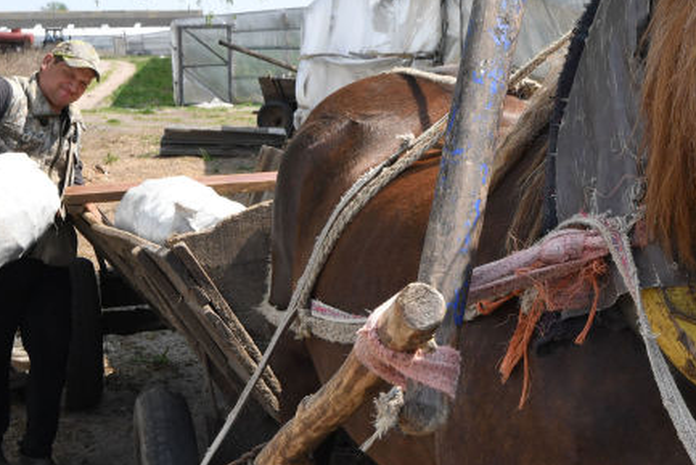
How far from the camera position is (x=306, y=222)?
3.15 meters

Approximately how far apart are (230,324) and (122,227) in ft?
3.75

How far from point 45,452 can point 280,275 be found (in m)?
2.06

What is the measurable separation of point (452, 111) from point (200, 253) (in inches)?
81.5

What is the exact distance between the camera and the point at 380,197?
264 cm

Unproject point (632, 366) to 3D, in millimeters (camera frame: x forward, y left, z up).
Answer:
(1617, -450, -211)

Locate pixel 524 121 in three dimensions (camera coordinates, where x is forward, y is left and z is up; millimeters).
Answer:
(2070, -354, 221)

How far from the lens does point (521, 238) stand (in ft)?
6.17

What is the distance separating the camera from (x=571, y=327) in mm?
1670

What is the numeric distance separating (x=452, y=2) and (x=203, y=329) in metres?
4.62

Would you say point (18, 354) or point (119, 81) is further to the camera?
point (119, 81)

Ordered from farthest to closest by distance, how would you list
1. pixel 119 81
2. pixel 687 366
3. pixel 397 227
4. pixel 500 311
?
pixel 119 81 → pixel 397 227 → pixel 500 311 → pixel 687 366

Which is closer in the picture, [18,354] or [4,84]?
[4,84]

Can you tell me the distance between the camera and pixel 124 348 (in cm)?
685

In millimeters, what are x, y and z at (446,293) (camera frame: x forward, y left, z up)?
(1660, -158, -98)

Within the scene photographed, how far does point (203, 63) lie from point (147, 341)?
2043cm

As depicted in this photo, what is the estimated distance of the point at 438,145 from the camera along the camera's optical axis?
2.59 meters

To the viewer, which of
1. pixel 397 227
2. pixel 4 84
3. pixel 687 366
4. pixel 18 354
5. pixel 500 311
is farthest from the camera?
pixel 18 354

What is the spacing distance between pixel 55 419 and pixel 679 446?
374cm

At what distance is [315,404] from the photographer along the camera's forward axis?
1.94 m

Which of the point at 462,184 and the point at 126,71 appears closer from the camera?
the point at 462,184

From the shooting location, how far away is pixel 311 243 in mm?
3041

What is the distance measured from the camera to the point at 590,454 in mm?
1633
